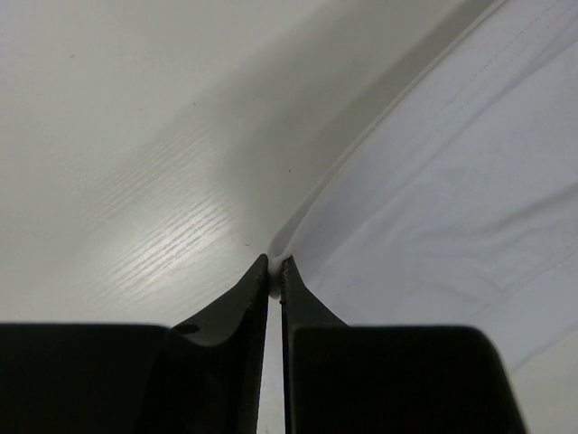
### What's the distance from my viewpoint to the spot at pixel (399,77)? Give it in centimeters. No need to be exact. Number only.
26

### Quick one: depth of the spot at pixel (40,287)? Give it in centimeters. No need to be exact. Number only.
26

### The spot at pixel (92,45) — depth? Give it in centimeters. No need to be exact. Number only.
24

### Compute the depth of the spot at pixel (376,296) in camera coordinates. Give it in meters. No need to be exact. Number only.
0.27

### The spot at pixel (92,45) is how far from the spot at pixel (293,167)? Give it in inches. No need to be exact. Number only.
6

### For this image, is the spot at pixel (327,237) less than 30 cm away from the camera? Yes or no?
yes

